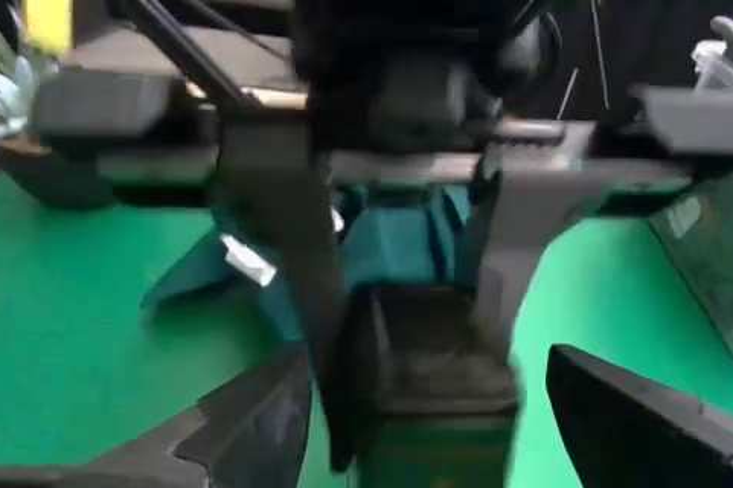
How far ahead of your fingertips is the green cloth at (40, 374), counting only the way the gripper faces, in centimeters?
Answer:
14.2 centimeters
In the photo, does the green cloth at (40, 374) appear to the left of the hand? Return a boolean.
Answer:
True
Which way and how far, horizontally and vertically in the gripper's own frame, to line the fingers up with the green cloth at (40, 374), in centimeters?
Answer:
Left by 20.7 centimeters and down by 9.2 centimeters
